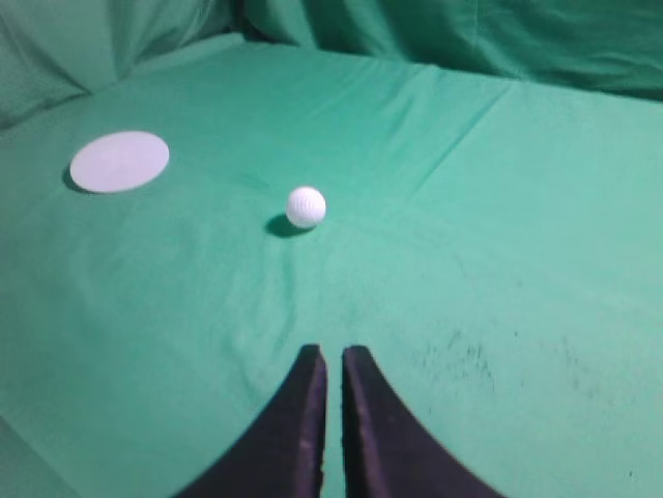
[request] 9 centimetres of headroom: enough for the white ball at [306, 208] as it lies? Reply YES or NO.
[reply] YES
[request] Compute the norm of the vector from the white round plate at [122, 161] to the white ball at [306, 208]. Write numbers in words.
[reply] thirty centimetres
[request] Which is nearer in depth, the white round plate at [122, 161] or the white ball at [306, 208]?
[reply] the white ball
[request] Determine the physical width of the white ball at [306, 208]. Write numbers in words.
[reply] four centimetres
